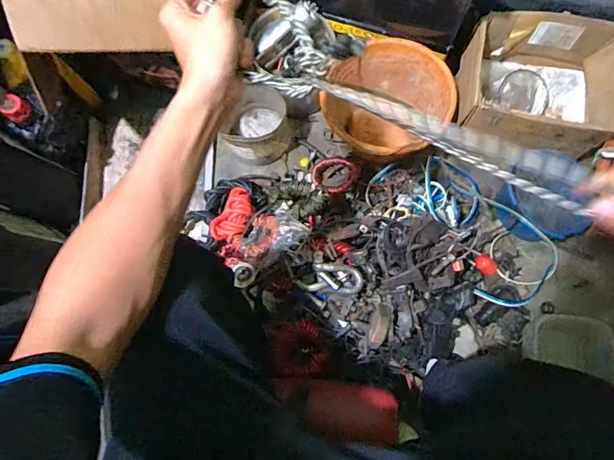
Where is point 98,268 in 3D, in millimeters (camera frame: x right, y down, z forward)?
(-167, 31, 341)

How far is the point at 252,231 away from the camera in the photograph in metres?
0.768

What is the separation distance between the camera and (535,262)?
0.821 metres

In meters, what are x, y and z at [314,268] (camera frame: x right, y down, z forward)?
(0.016, 0.066, 0.694)

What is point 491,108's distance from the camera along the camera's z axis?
68.2cm

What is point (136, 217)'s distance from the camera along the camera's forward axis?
13.78 inches

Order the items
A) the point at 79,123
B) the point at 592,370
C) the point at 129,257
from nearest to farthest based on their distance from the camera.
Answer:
the point at 129,257 → the point at 592,370 → the point at 79,123

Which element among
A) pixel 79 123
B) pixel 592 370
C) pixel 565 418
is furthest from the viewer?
pixel 79 123

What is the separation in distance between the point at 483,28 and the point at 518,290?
529 millimetres

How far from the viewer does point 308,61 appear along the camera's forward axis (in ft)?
1.148

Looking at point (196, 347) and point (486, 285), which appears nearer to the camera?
point (196, 347)

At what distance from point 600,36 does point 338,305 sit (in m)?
0.738

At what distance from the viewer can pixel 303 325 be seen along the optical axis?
0.718 meters

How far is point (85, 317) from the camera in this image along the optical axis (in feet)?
1.099

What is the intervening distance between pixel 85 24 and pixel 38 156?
11.89 inches

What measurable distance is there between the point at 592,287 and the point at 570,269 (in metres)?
0.057

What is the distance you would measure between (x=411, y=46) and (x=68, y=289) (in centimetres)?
71.5

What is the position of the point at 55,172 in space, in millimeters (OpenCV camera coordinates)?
(-492, -115, 833)

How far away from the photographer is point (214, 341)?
1.396 ft

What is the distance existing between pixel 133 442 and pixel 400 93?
78.6 cm

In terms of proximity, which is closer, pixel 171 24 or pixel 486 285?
pixel 171 24

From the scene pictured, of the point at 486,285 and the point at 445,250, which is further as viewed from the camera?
the point at 486,285

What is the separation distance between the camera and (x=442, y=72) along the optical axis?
2.479 feet
